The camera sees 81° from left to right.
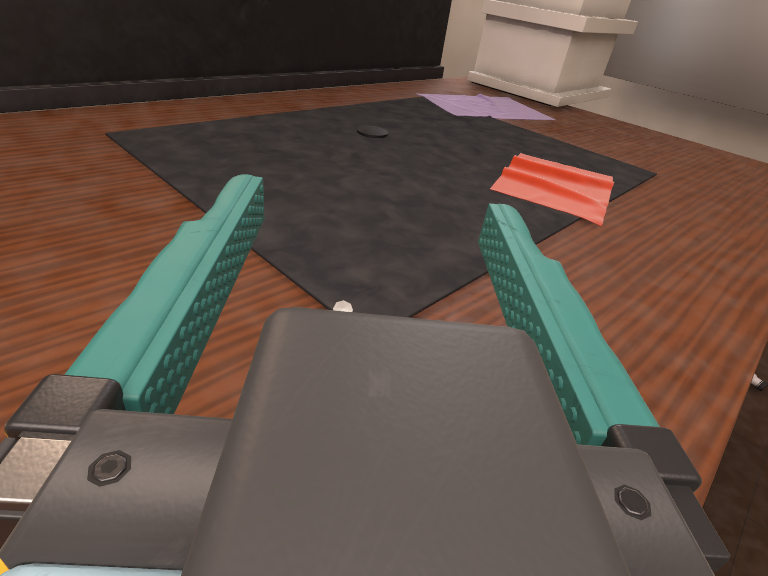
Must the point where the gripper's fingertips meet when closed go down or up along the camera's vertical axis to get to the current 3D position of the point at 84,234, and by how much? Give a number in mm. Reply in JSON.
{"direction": "up", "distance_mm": 36}

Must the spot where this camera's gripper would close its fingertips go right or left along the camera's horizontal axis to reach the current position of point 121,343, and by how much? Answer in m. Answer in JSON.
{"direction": "left", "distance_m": 0.046}

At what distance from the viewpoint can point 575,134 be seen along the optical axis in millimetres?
1225

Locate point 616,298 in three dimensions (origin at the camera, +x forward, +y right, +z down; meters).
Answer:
(0.571, 0.294, 0.013)

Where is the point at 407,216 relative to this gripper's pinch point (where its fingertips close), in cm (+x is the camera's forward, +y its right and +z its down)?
(51.0, 3.8, -7.9)

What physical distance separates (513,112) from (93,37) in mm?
1060

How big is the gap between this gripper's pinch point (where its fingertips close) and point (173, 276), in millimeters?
81

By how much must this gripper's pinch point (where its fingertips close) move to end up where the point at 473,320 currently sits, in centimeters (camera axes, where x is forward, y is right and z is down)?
(33.1, 10.2, 6.4)

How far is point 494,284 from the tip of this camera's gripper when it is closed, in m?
0.051

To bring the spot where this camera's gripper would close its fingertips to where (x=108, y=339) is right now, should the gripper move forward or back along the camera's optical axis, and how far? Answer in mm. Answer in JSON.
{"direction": "back", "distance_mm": 80}

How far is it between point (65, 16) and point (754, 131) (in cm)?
273.8

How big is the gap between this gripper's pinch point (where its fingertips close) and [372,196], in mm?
565

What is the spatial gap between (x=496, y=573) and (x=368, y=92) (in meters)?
1.425

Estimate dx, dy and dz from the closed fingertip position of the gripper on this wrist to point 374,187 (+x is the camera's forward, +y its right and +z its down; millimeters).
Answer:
(583, -13, -139)

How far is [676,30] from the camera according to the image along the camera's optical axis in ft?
6.610

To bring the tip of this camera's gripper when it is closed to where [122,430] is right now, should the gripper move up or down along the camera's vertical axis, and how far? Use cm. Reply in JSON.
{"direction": "down", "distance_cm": 4.7}

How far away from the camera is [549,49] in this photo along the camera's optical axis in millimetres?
1428

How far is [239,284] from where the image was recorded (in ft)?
1.633

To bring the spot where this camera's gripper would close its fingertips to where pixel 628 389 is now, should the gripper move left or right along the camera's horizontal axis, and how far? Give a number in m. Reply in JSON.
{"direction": "right", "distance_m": 0.053}

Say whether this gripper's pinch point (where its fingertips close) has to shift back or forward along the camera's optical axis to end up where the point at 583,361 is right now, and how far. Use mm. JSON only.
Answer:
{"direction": "back", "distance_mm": 69}
